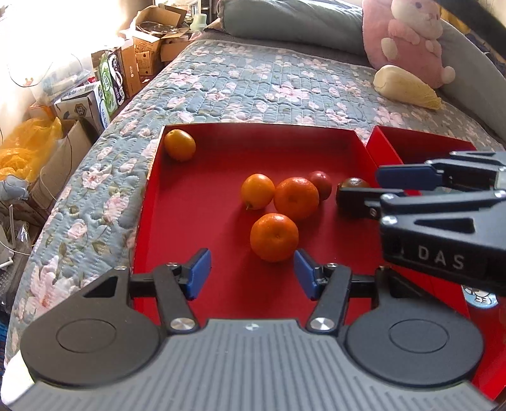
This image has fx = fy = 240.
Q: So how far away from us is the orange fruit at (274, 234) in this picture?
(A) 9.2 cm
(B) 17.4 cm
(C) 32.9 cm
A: (B) 17.4 cm
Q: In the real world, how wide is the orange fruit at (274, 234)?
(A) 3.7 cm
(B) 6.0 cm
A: (A) 3.7 cm
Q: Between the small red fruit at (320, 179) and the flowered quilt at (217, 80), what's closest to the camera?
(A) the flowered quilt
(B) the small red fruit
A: (B) the small red fruit
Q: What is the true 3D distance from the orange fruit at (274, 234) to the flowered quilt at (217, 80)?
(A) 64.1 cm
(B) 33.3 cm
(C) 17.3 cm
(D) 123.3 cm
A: (B) 33.3 cm
